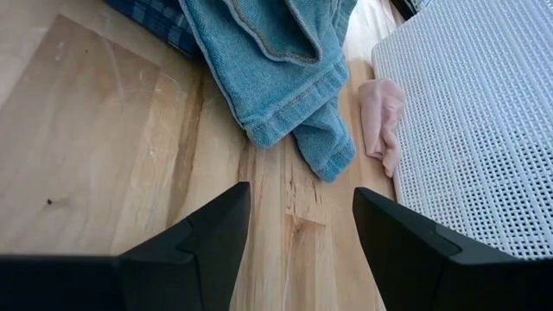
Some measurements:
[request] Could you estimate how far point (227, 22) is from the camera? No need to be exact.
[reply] 14 cm
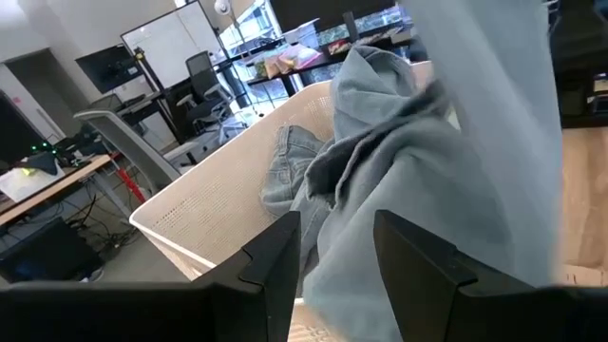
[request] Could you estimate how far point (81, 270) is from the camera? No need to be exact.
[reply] 210 cm
